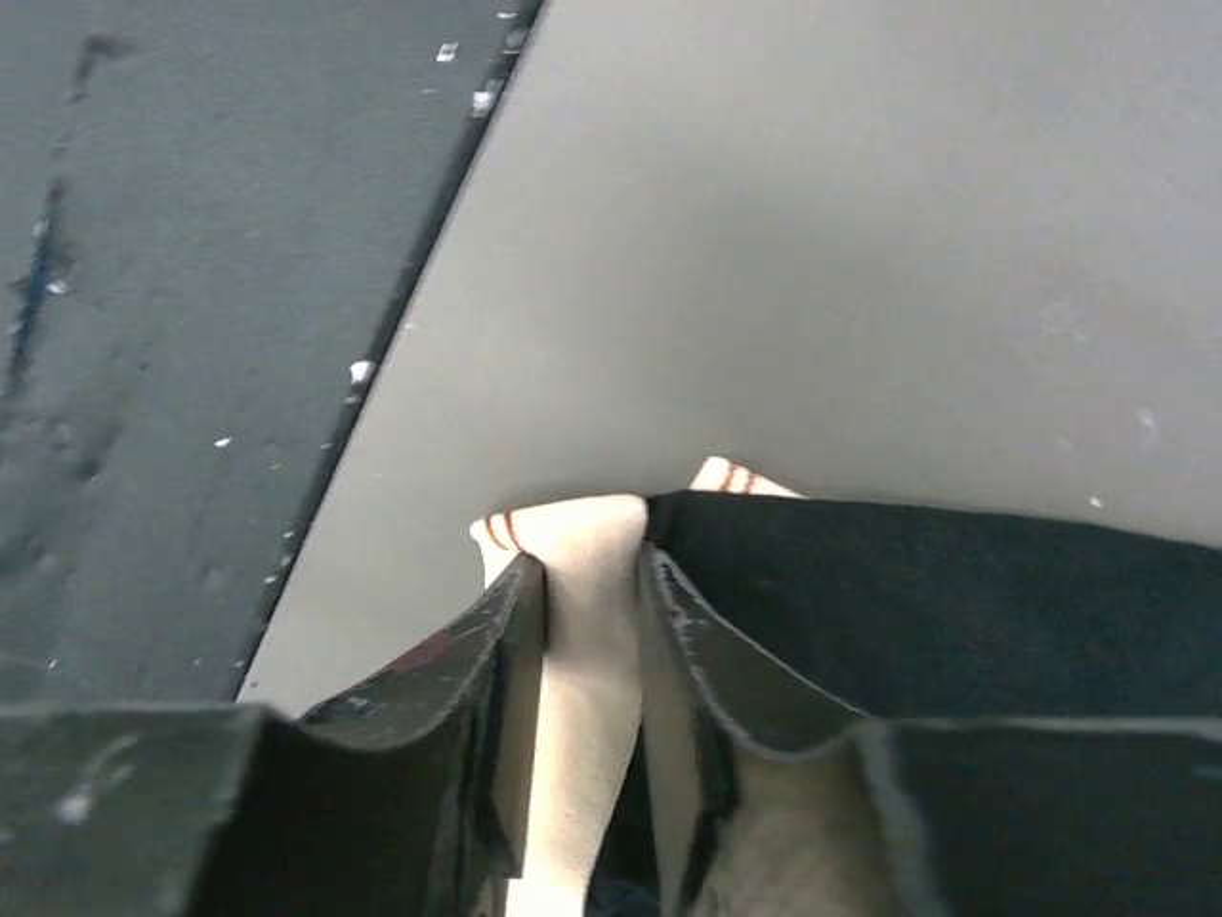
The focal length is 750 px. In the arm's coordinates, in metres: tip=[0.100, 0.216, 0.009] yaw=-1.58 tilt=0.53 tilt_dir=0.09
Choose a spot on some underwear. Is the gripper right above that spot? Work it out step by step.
Underwear: at (955, 595)
Where the gripper would land: (592, 566)
Gap right in the picture ≈ 0.070 m
Gap up in the picture ≈ -0.002 m
Picture right, in the arm's axes = (cos(yaw), sin(yaw)) = (cos(-1.58), sin(-1.58)) = (-0.009, -1.000)
Picture up, in the arm's axes = (-sin(yaw), cos(yaw)) = (1.000, -0.009)
Move = gap right · picture right + gap up · picture up = 0.070 · (-0.009, -1.000) + (-0.002) · (1.000, -0.009) = (-0.003, -0.070) m
New position = tip + move = (0.100, 0.216) + (-0.003, -0.070) = (0.097, 0.146) m
Length of the move = √((-0.003)² + (-0.070)²) = 0.070 m
Lined up (within 0.02 m)? 0.070 ≥ 0.02, so no
